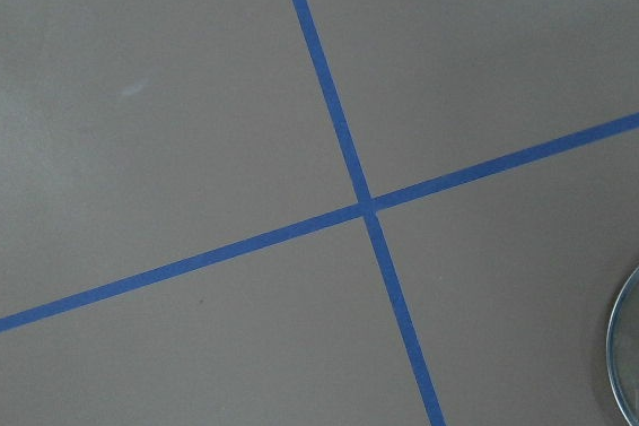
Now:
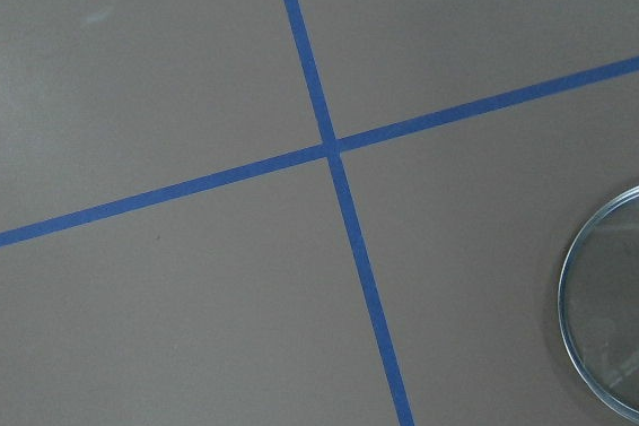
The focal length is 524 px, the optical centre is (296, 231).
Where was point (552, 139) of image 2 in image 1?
[591, 189]
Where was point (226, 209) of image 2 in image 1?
[266, 272]
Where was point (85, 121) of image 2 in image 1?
[125, 191]
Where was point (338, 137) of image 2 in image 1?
[373, 196]
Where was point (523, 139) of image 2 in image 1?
[561, 190]
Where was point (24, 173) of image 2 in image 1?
[69, 244]
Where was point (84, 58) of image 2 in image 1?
[122, 130]
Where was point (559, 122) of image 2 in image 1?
[597, 171]
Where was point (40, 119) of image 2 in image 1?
[82, 190]
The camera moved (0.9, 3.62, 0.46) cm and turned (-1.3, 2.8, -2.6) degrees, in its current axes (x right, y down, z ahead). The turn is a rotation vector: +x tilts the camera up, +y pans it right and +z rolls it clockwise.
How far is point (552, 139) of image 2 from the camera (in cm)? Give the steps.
Same point in image 1: (591, 189)
Lens distortion: small
With the camera's turn undone = (591, 189) rotated by (1.3, -2.8, 2.6) degrees = (560, 191)
Disparity in y = 191 − 139 = 52 px
Pixels from centre = 191 − 231 = -40 px
Depth = (focal length × move down − pixels from centre × move ahead) ÷ disparity = (524 × 3.62 − (-40) × 0.46) ÷ 52 = (1896.88 − (-18.4)) ÷ 52 = 1915.28 ÷ 52 = 36.8 cm
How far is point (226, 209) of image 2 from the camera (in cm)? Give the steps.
Same point in image 1: (266, 272)
Lens distortion: small
With the camera's turn undone = (266, 272) rotated by (1.3, -2.8, 2.6) degrees = (239, 258)
Disparity in y = 258 − 209 = 49 px
Pixels from centre = 258 − 231 = 27 px
Depth = (focal length × move down − pixels from centre × move ahead) ÷ disparity = (524 × 3.62 − 27 × 0.46) ÷ 49 = (1896.88 − 12.42) ÷ 49 = 1884.46 ÷ 49 = 38.5 cm
